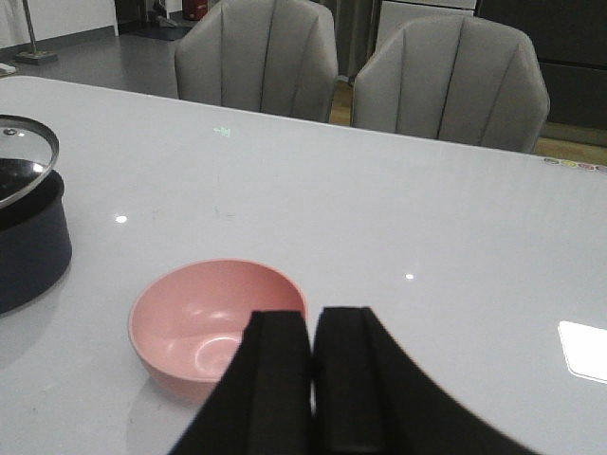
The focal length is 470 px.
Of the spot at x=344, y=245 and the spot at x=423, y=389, the spot at x=344, y=245 is lower.
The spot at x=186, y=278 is 5 cm above the tabletop.
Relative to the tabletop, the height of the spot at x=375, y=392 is 25 cm.
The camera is 32 cm above the tabletop.
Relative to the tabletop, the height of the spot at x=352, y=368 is 24 cm.
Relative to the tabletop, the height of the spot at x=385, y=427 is 25 cm.
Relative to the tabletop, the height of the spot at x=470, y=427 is 26 cm.
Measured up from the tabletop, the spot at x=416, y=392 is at 25 cm.
